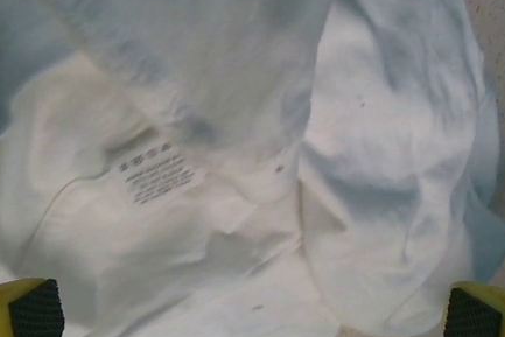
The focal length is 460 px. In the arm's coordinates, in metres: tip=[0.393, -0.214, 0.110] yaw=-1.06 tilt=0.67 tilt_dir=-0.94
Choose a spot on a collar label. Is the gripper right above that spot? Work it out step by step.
Collar label: pixel (155, 174)
Going straight down, the gripper lands at: (88, 152)
Gap right in the image ≈ 0.020 m
Gap up in the image ≈ -0.010 m
Image right, in the arm's axes = (cos(yaw), sin(yaw)) = (cos(-1.06), sin(-1.06)) = (0.489, -0.872)
Image up, in the arm's axes = (-sin(yaw), cos(yaw)) = (0.872, 0.489)
Move = gap right * image right + gap up * image up = 0.020 * (0.489, -0.872) + (-0.010) * (0.872, 0.489) = (0.001, -0.022) m
New position = tip + move = (0.393, -0.214) + (0.001, -0.022) = (0.394, -0.236) m
Distance to move = sqrt(0.001^2 + (-0.022)^2) = 0.022 m
Lined up (within 0.02 m)? 0.022 >= 0.02, so no
